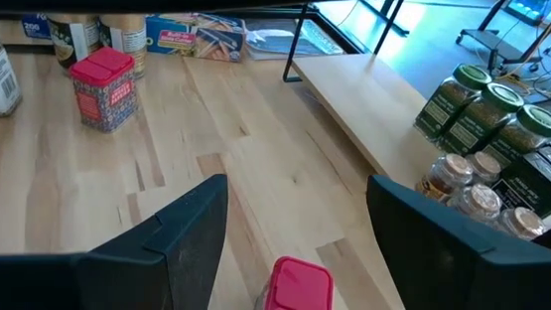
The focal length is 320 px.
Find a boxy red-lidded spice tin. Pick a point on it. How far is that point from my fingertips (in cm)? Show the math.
Where the fingertips would meet: pixel (300, 188), depth: about 10.9 cm
Boxy red-lidded spice tin: pixel (102, 72), depth: about 36.1 cm
Forward = object depth - fingertip depth = 36.1 - 10.9 = 25.2 cm
Right of the fingertips: about -20.0 cm
Down from the fingertips: about -8.8 cm
Straight-line distance = sqrt(forward^2 + right^2 + down^2) = sqrt(25.2^2 + (-20.0)^2 + (-8.8)^2) = 33.4 cm
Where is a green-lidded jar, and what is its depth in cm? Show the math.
Position in the image: (458, 90)
Opposite edges: (421, 131), (479, 68)
Size in pixels = sqrt((479 - 421)^2 + (131 - 68)^2) = 86 px
Real size: about 11.2 cm
Depth = focal length * real size / size in pixels = 320 * 11.2 / 86 = 41.7 cm
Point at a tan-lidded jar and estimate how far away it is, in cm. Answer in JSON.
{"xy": [449, 176], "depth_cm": 34.6}
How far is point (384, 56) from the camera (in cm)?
265.6
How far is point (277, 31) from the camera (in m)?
0.702
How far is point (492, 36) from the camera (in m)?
3.245
